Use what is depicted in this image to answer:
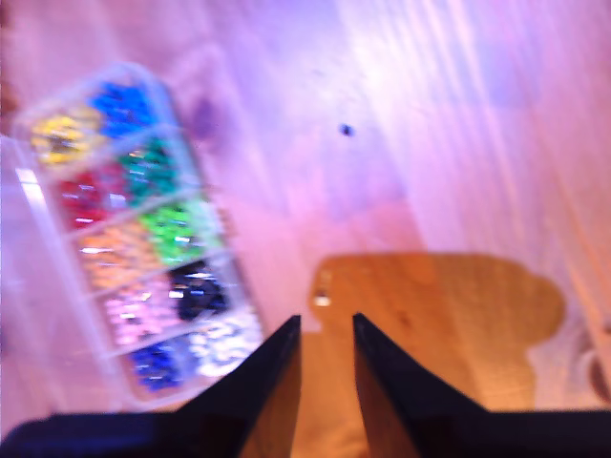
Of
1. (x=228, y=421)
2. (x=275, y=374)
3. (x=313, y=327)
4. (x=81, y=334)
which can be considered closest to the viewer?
(x=228, y=421)

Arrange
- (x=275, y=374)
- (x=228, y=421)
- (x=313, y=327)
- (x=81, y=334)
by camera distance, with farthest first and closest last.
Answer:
(x=81, y=334), (x=313, y=327), (x=275, y=374), (x=228, y=421)

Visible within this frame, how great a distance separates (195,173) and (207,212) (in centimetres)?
1.7

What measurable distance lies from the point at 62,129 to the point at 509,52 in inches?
6.68

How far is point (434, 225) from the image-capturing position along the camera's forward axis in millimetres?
162

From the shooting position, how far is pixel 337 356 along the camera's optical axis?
0.577 feet

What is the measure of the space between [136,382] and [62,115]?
11.3 cm

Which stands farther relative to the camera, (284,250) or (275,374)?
(284,250)

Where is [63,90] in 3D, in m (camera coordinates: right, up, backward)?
(-0.104, 0.060, -0.181)

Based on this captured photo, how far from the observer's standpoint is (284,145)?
6.60 inches

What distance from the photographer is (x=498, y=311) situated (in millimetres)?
162

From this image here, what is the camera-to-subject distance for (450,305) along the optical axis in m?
0.165

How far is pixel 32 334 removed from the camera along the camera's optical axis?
20.2 centimetres

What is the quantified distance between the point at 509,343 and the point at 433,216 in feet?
0.182

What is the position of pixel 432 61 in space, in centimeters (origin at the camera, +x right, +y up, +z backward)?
(4.3, 6.1, -15.4)

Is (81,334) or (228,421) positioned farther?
(81,334)

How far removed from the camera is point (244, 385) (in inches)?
3.52

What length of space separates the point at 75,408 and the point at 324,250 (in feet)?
0.464

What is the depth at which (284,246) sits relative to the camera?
6.83 inches

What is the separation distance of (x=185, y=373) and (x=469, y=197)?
13.2 centimetres

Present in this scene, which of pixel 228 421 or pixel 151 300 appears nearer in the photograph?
pixel 228 421

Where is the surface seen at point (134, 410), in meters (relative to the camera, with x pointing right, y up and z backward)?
(-0.081, -0.080, -0.197)

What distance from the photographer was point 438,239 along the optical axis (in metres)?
0.162
